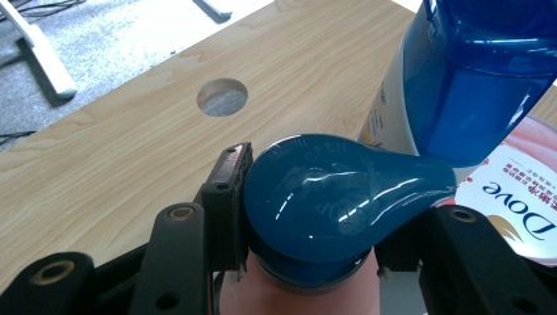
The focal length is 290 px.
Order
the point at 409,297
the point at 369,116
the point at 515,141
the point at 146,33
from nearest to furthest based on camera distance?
1. the point at 369,116
2. the point at 515,141
3. the point at 409,297
4. the point at 146,33

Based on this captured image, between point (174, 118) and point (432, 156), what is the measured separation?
0.790 feet

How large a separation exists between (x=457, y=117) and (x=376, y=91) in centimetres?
21.3

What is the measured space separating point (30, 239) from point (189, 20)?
133.6 centimetres

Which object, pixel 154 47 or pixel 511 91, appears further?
pixel 154 47

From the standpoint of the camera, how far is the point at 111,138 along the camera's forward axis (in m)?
0.26

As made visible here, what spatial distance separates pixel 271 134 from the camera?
25.7 cm

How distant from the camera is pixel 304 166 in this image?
7.9cm

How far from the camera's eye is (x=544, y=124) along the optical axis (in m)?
0.17

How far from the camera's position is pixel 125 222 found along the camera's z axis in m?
0.22

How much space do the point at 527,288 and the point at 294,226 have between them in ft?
0.15

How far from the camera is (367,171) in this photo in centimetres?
7.6

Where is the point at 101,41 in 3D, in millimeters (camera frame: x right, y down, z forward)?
(-791, -523, 1265)

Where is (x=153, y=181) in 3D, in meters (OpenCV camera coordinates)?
(-0.104, 0.020, 0.236)

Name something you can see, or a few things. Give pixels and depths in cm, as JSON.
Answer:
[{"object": "pink bottle", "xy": [309, 289], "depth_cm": 8.6}]

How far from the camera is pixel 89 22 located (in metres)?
1.33

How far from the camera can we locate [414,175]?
0.07m

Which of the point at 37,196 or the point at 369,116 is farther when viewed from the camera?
the point at 37,196
